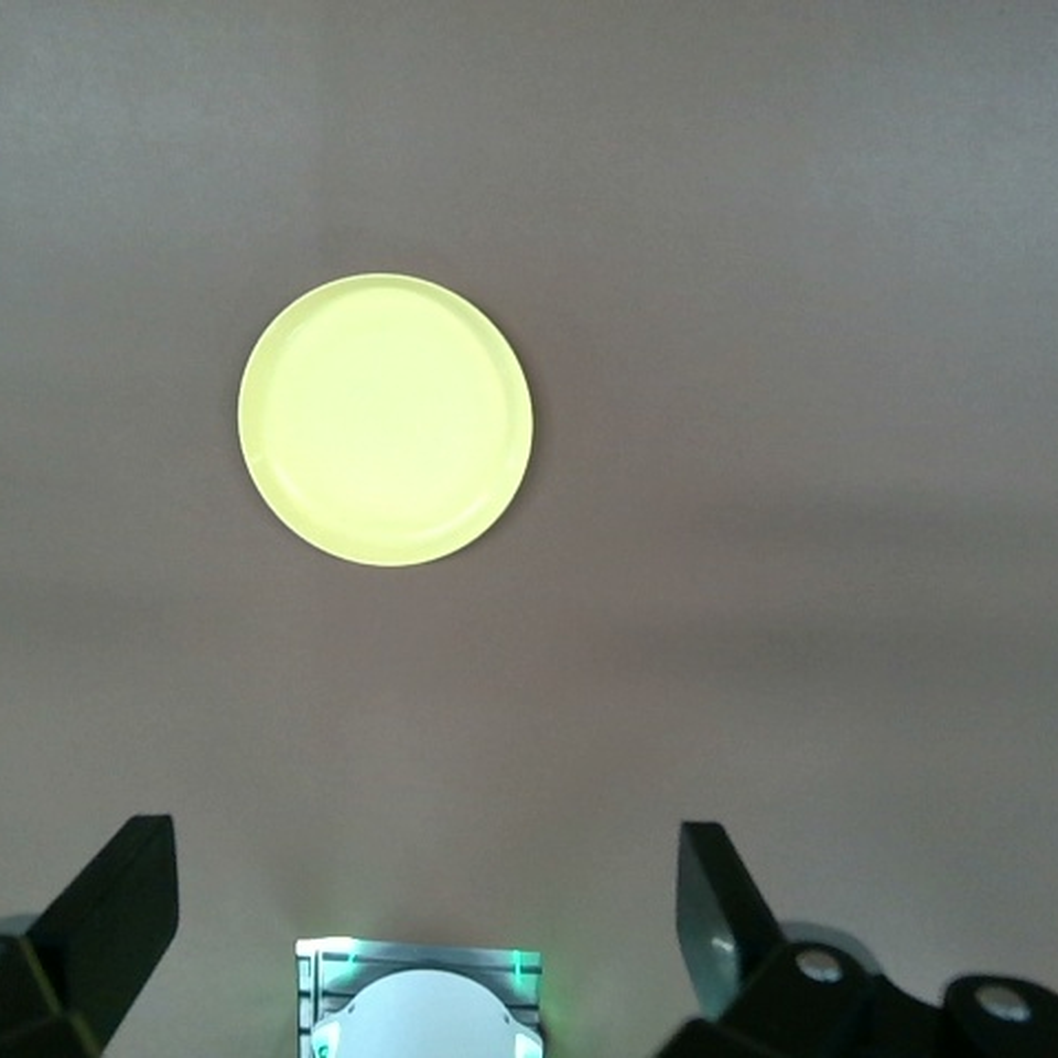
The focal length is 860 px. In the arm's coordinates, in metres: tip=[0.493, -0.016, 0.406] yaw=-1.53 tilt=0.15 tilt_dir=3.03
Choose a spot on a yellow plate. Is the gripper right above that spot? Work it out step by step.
Yellow plate: at (384, 417)
Going straight down, the gripper lands at: (484, 457)
Error right in the picture ≈ -0.064 m
Error up in the picture ≈ 0.027 m
Picture right, in the arm's axes = (cos(yaw), sin(yaw)) = (cos(-1.53), sin(-1.53)) = (0.041, -0.999)
Picture up, in the arm's axes = (-sin(yaw), cos(yaw)) = (0.999, 0.041)
Move = error right * picture right + error up * picture up = -0.064 * (0.041, -0.999) + 0.027 * (0.999, 0.041) = (0.024, 0.065) m
New position = tip + move = (0.493, -0.016) + (0.024, 0.065) = (0.517, 0.049) m
Distance to move = sqrt(0.024^2 + 0.065^2) = 0.069 m
Lined up (within 0.02 m)? 0.069 >= 0.02, so no
